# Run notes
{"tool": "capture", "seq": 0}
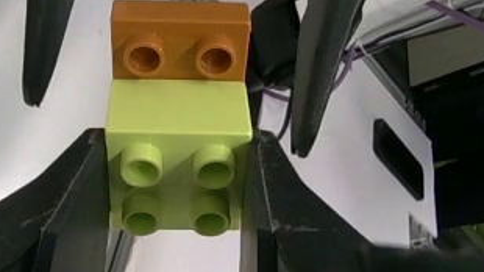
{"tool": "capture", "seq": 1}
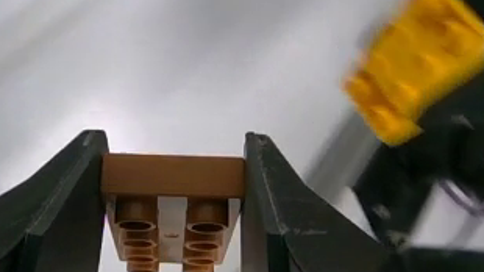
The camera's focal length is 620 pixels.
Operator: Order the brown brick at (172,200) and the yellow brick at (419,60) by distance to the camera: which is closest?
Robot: brown brick
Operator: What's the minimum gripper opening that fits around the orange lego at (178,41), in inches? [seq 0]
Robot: 0.7
